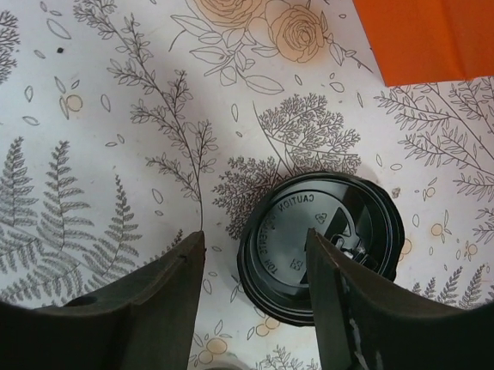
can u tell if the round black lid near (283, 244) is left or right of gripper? right
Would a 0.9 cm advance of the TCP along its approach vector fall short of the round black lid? yep
